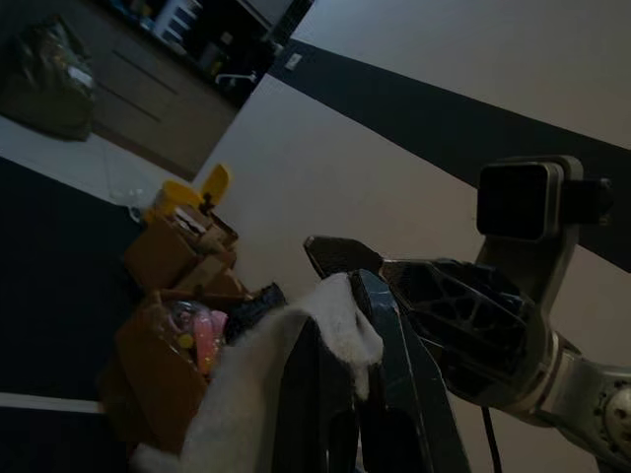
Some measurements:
* **farther of the spot at (127, 357) and the spot at (414, 412):** the spot at (127, 357)
* **spatial distance the spot at (518, 408) to the spot at (414, 412):** 198 mm
* **estimated depth of the spot at (284, 357):** 81 mm
* **farther target (the spot at (518, 408), the spot at (274, 330)):** the spot at (518, 408)
